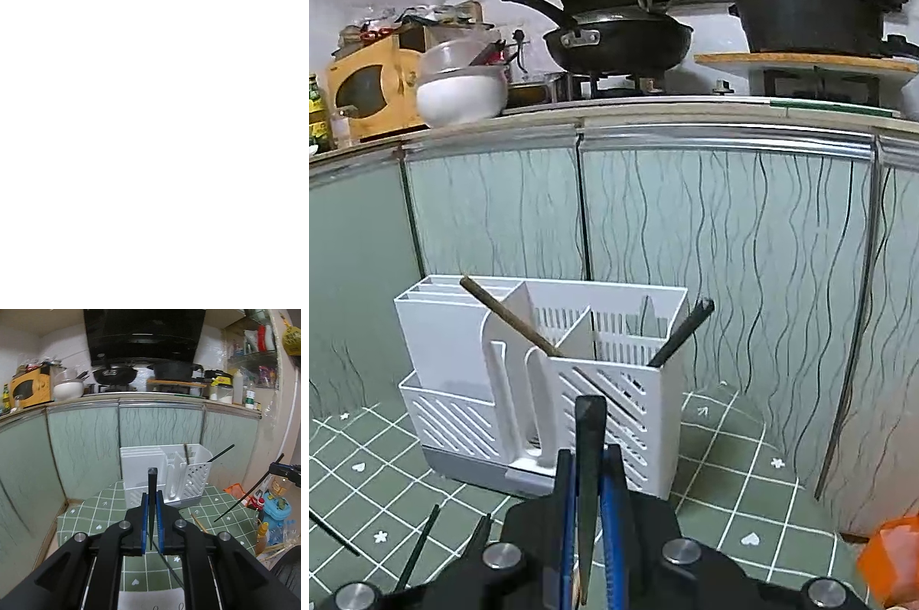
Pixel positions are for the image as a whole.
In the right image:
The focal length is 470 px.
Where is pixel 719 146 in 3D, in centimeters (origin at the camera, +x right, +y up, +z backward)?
(14.6, 22.0, -61.6)

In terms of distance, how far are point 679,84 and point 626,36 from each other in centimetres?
36.5

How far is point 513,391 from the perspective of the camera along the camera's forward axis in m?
0.348

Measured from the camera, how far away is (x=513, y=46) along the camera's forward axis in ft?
4.332

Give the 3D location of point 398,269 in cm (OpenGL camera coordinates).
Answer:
(-47.5, 8.8, -97.0)

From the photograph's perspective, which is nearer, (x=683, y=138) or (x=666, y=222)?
(x=683, y=138)

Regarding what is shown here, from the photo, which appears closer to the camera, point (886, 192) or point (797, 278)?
point (886, 192)

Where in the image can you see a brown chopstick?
(512, 322)

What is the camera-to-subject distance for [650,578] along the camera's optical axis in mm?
74

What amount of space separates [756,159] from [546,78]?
0.708m

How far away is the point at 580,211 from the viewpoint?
0.767 m

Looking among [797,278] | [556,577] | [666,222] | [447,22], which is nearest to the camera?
[556,577]

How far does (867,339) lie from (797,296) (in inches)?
4.76

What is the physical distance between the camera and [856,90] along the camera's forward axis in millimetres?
746

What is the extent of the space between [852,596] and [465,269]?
0.962 metres

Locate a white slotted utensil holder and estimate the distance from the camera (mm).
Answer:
[558,383], 324 mm

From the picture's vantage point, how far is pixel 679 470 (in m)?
0.427

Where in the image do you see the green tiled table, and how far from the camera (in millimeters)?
[773, 520], 360 millimeters

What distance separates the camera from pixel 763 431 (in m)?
0.475

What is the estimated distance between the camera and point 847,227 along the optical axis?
56.7 cm

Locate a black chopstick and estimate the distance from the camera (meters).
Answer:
(683,329), 0.253 meters
